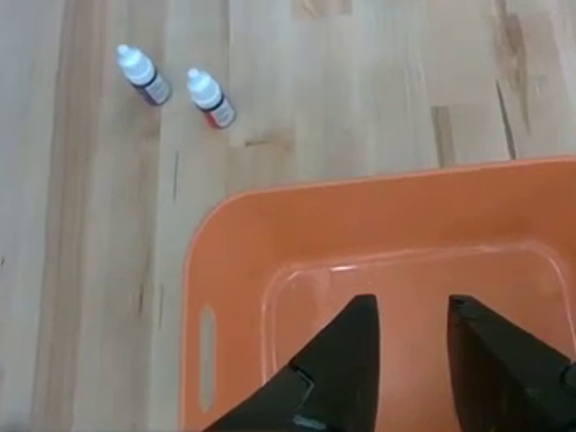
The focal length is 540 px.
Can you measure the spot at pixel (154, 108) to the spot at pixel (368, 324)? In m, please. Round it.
About 0.32 m apart.
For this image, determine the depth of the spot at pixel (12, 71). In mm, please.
It's roughly 417 mm from the lens.
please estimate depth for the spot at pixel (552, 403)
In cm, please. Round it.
That's 6 cm.
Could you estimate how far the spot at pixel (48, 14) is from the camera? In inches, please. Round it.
Around 17 in.
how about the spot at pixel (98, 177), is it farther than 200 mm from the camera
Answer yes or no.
yes
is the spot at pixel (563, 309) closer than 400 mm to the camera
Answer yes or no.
yes
